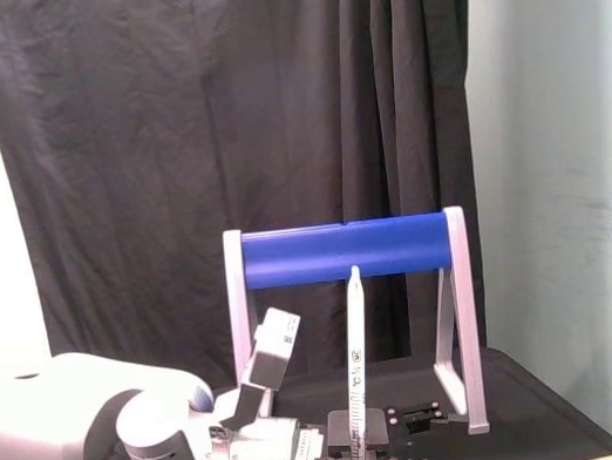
how far away is the point at (111, 32) from the camera in this shot
Roughly is fine.
~1.3m
Please tell me the depth of the point at (476, 92) as seen from the camera. Roughly is fine.
~1.3m
Does the point at (247, 283) lie farther from the camera than the point at (307, 222)? Reply YES or NO.
NO
How far does the camera sit from the point at (55, 55)? Roughly is fine.
~1.4m
At what distance from the camera does the point at (59, 155) appear? Roughly is fine.
~1.4m
What is the distance between the point at (55, 55) and the point at (247, 283), measured point to point? Roughly is fine.
~1.2m
What depth would a depth sensor at the camera report for the point at (510, 225)? Roughly is fine.
~1.2m
